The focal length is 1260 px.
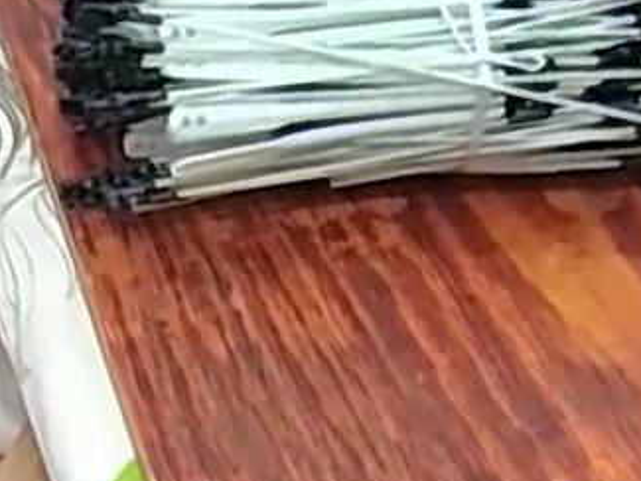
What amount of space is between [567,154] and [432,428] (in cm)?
16.6

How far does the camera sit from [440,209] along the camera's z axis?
60.1 centimetres

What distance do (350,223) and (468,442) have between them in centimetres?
14.0

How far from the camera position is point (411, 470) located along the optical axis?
47.3 cm

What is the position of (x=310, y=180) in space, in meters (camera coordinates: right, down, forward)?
(-0.004, -0.028, 0.595)

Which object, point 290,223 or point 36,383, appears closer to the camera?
point 36,383

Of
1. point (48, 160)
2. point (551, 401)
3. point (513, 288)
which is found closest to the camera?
point (551, 401)

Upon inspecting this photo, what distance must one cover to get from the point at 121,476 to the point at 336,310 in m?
0.121

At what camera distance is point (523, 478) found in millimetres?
474

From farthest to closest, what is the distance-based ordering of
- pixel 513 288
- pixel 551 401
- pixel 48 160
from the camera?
pixel 48 160 → pixel 513 288 → pixel 551 401

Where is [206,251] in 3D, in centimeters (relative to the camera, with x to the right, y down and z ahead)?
(-5.1, 0.5, 56.5)

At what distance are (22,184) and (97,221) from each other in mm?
71

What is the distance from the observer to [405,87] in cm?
53.9

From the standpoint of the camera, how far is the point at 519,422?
49.8 centimetres

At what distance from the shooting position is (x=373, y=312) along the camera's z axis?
1.792 feet

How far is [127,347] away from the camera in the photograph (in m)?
0.512

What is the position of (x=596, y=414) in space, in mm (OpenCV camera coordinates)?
(112, 71, 505)

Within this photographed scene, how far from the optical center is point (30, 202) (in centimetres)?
61.3

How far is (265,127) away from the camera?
530mm

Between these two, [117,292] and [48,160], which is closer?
[117,292]

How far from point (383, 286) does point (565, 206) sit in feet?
0.370

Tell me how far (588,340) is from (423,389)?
84mm
